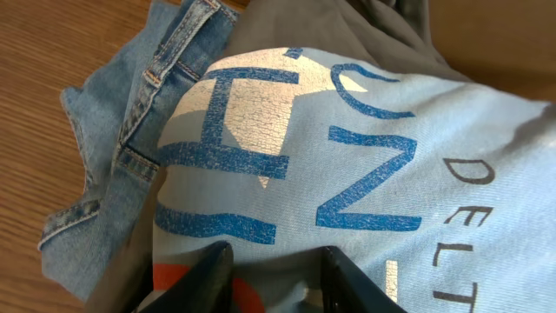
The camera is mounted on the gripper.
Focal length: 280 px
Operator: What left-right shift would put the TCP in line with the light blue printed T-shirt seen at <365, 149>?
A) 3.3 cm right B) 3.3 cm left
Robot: A)
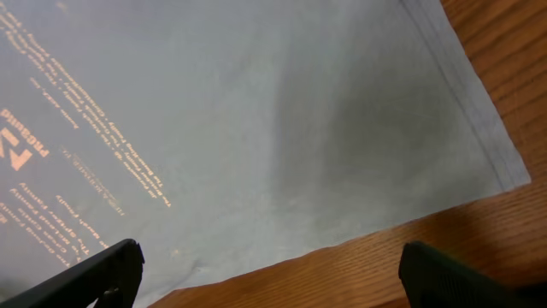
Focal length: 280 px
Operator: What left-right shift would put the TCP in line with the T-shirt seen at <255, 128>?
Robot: 1.2 cm left.
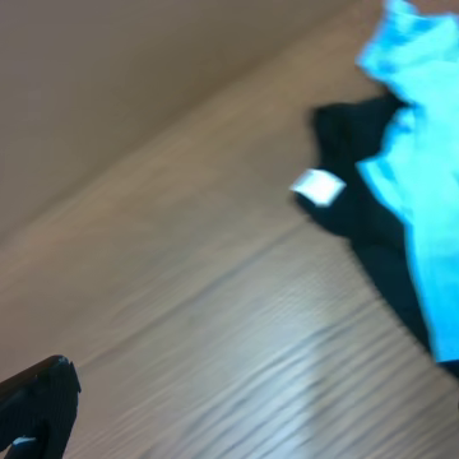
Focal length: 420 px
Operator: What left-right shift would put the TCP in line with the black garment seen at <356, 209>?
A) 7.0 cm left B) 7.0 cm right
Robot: B)
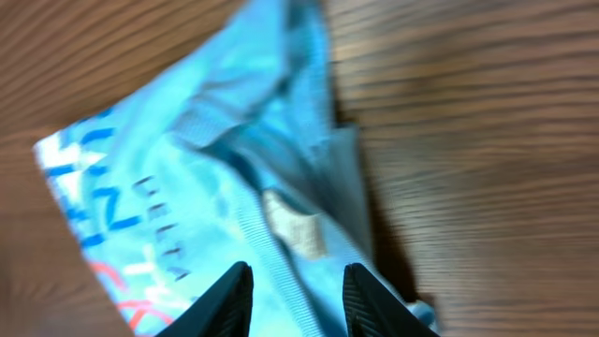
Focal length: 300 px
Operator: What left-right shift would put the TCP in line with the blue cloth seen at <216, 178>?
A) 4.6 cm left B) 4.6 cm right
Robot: A)
